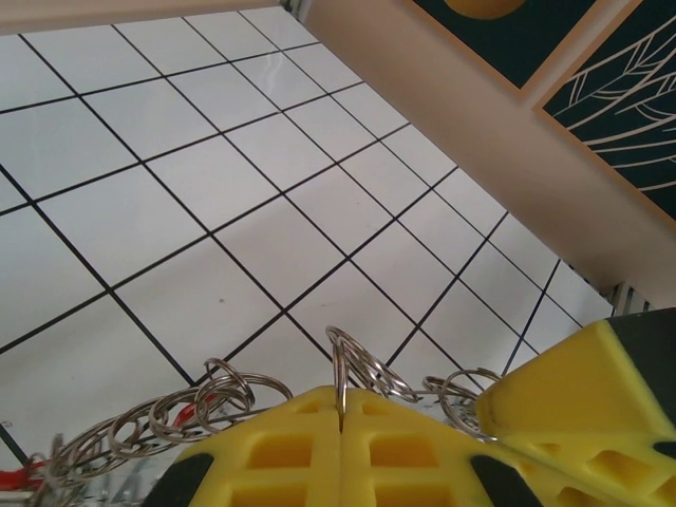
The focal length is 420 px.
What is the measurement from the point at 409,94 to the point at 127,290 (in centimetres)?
55.9

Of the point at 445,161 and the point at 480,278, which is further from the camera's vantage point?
the point at 445,161

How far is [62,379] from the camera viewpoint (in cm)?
27.6

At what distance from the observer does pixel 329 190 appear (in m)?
0.48

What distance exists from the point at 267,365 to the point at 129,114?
29.6 centimetres

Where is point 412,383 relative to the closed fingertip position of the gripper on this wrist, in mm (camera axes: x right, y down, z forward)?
(69, 84, 290)

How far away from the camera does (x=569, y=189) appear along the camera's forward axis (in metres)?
0.62

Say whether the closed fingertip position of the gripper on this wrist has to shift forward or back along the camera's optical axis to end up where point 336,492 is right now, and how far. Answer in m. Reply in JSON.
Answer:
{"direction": "back", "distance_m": 0.038}

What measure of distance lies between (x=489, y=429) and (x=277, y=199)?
36.7 cm

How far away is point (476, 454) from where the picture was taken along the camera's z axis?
64 millimetres

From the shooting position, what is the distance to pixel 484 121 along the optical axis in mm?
653

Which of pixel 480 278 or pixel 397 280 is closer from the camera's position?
pixel 397 280

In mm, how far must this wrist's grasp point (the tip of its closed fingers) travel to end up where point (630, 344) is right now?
73

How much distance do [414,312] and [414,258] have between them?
0.235 feet

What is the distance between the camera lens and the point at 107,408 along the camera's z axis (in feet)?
0.91

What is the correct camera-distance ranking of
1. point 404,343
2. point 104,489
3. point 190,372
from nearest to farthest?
1. point 104,489
2. point 190,372
3. point 404,343

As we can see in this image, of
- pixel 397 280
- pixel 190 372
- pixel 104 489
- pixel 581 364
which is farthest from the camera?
pixel 397 280

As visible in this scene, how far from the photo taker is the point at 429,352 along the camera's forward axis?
41.3 cm

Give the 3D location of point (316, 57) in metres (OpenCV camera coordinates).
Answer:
(-0.030, -0.304, 0.638)

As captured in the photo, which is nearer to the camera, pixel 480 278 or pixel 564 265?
pixel 480 278

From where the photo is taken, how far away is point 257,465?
71 millimetres

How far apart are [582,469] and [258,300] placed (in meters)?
0.30

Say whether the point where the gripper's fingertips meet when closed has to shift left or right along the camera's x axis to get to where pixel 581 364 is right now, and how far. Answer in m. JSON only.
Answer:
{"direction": "right", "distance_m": 0.060}

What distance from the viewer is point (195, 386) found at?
308 millimetres

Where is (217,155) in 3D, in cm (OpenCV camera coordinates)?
(-12.6, -10.6, 44.3)

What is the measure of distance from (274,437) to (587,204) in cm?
68.0

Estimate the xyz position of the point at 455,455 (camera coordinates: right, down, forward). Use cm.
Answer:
(1.9, 3.1, 6.4)
